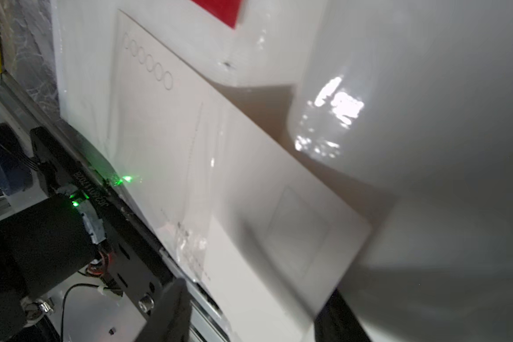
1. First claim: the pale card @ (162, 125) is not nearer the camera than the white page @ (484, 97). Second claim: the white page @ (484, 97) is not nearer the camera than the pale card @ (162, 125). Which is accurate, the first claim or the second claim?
the first claim
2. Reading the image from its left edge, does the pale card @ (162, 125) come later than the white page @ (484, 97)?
no
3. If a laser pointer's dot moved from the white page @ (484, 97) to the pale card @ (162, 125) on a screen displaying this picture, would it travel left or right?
left
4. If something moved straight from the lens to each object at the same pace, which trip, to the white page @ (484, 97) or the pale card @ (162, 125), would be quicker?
the white page
